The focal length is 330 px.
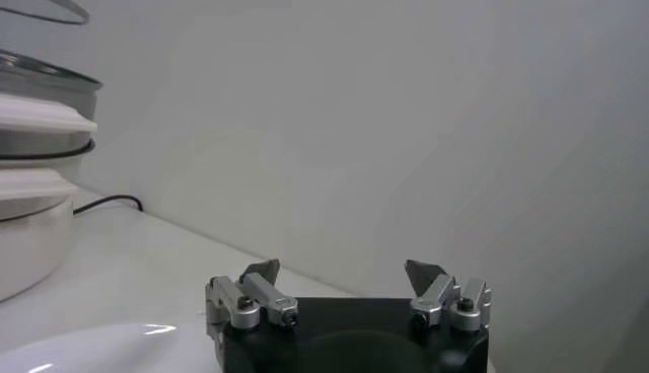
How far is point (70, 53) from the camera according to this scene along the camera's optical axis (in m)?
0.617

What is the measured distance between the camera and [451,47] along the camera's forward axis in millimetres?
464

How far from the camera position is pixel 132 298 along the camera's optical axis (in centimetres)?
38.3

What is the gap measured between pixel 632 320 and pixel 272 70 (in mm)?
640

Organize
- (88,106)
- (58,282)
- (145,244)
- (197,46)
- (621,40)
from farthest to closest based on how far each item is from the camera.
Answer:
(197,46) → (145,244) → (621,40) → (58,282) → (88,106)

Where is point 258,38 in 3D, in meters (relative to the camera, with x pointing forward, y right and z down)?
(0.536, -0.114, -0.243)

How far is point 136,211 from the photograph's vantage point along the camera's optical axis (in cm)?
62.0

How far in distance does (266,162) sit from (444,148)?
11.13 inches

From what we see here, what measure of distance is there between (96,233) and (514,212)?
0.617 m

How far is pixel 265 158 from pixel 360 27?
0.251 metres

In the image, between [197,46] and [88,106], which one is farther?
[197,46]

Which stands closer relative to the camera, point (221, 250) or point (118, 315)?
point (118, 315)

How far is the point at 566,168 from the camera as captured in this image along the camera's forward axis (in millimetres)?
451

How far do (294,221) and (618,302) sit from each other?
0.481m

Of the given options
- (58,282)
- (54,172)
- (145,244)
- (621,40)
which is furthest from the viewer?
(145,244)

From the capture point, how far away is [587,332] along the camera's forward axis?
1.553ft

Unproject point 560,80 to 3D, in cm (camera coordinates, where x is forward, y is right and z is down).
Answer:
(43.9, 30.9, -14.3)

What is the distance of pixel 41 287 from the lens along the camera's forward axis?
0.353 meters

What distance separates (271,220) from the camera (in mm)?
564

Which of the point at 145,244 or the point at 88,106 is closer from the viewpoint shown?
the point at 88,106

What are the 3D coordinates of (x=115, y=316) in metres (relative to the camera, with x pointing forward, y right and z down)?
(0.346, -0.224, 0.135)

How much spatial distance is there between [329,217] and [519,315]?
322 mm

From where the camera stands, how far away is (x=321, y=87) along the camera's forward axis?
1.694 feet
